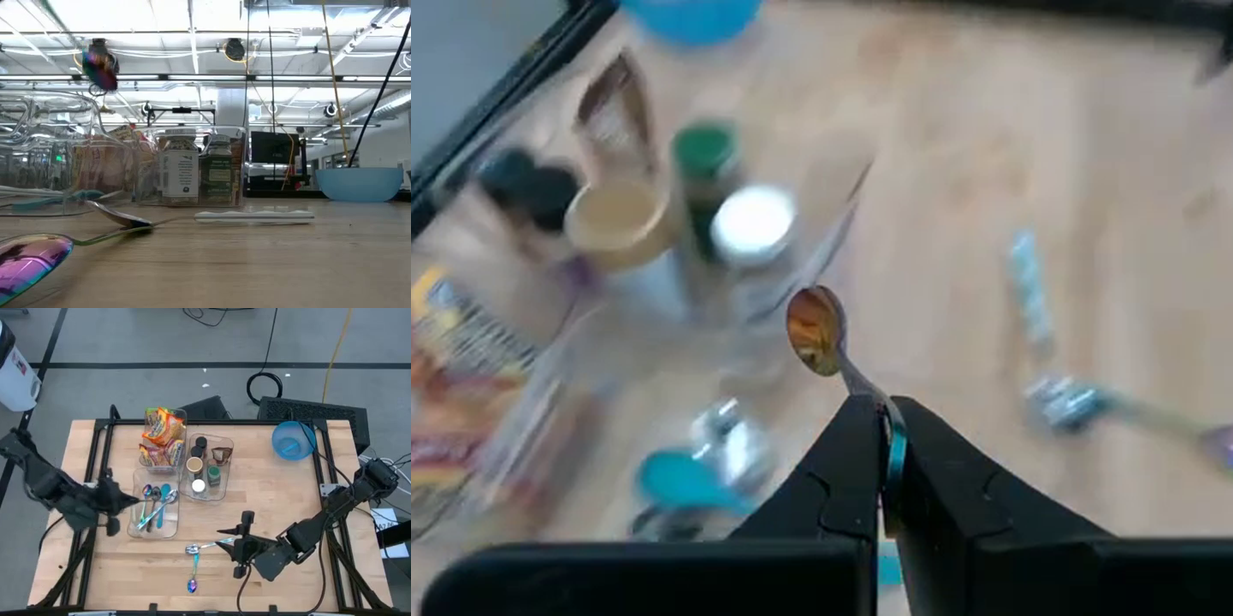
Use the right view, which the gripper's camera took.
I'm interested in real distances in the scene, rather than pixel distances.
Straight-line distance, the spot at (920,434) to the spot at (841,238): 387 millimeters.
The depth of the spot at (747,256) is 323 millimeters.
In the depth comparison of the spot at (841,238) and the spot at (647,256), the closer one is the spot at (647,256).
